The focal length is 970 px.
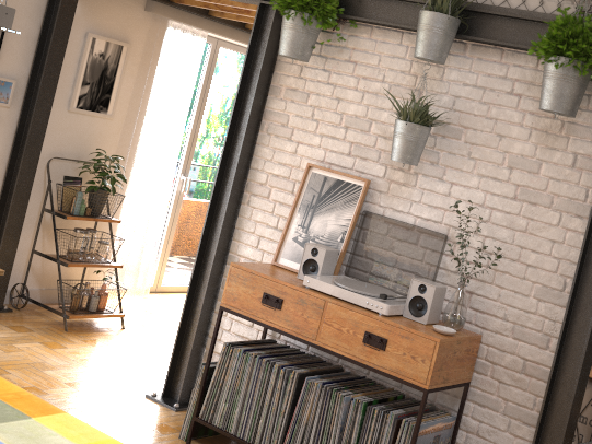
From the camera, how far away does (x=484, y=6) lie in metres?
4.72

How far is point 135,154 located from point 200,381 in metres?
2.87

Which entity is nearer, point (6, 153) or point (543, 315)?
point (543, 315)

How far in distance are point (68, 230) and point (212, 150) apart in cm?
175

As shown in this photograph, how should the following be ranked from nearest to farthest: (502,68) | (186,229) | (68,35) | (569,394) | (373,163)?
(569,394) → (502,68) → (373,163) → (68,35) → (186,229)

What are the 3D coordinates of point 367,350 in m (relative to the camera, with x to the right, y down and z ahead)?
(0.33, 0.59, 4.53)

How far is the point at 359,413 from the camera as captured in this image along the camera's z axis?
4553mm

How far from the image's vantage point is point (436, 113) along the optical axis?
490cm

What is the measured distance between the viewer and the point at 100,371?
603 centimetres

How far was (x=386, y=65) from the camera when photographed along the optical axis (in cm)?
509

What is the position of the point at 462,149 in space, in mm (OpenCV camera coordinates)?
(833, -363, 4798)

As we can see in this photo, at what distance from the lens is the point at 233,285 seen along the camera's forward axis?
5.03m

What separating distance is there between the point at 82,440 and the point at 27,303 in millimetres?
2584

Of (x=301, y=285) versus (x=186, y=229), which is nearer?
(x=301, y=285)

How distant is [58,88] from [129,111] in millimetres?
672

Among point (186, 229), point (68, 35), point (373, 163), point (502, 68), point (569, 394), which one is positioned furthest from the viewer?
point (186, 229)

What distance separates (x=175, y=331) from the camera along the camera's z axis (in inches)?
291

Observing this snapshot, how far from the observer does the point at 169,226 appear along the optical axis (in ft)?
27.8

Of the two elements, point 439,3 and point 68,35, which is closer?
point 439,3

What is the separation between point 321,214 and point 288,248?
0.26 metres

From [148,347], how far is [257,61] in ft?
7.50

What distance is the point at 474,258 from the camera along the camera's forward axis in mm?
4725

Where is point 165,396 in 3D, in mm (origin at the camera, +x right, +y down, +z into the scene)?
(-741, 999, 5778)
